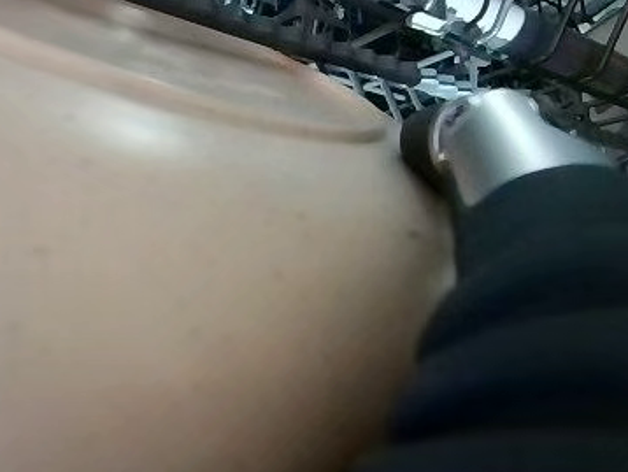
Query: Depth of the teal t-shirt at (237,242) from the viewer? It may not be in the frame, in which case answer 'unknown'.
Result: unknown
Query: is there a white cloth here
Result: no
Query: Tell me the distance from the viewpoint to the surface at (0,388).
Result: 0.059 m
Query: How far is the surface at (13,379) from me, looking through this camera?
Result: 0.059 m
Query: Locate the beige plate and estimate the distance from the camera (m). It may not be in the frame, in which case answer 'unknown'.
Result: (13,285), 0.060 m
